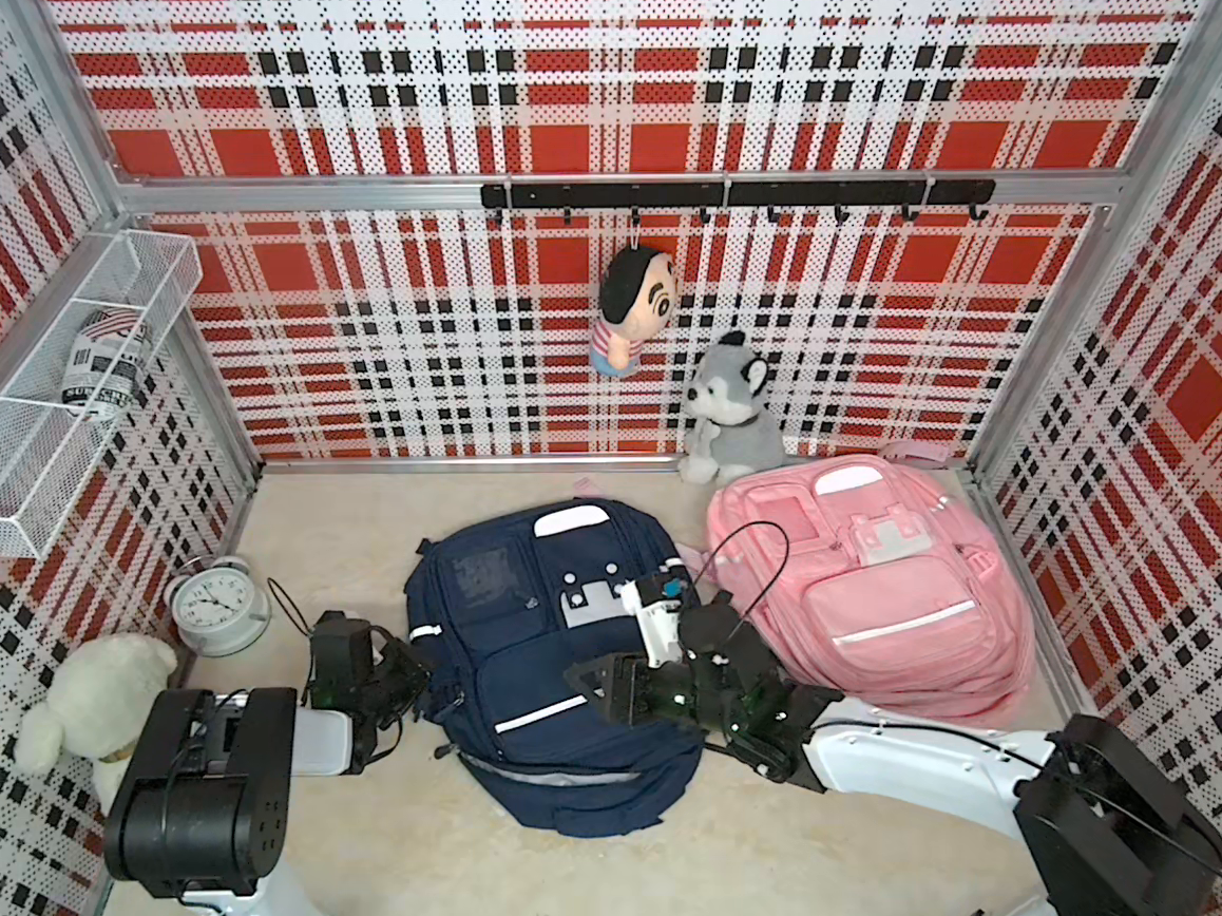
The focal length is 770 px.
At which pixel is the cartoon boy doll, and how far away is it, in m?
(638, 285), 0.918 m
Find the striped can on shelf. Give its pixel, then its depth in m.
(108, 354), 0.765 m
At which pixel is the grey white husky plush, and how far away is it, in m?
(730, 437), 1.128 m
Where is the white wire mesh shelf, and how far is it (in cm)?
(10, 487), 69.7 cm
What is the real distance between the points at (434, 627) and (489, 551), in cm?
13.2
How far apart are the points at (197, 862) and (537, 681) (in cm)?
50.5
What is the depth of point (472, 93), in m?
0.851
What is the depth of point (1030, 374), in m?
1.111
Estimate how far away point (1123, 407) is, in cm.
96.0
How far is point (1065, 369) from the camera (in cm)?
108.1
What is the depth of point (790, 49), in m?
0.815
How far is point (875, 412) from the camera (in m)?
1.228
